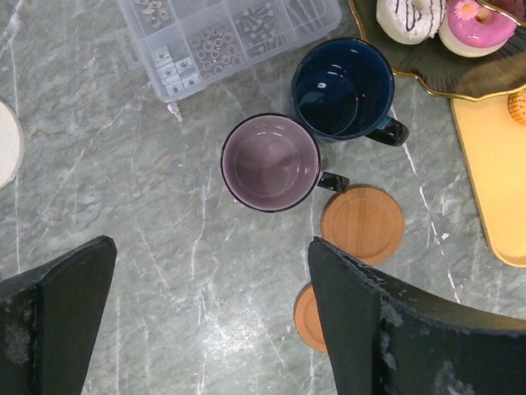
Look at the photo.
### How far must you still advance to be level with the yellow tray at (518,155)? Measure in inches.
7.9

### Please estimate how far the mauve mug at (271,155) lies ahead of the gripper tips along its pointing axis. Measure in inches.
8.2

### Side offset from my fingertips to the mauve mug at (271,155)? Measure in inches. Count right as positive.
2.3

### In the left-right direction, how far is the yellow tray from the fingers? Measure in inches. Count right as positive.
12.8

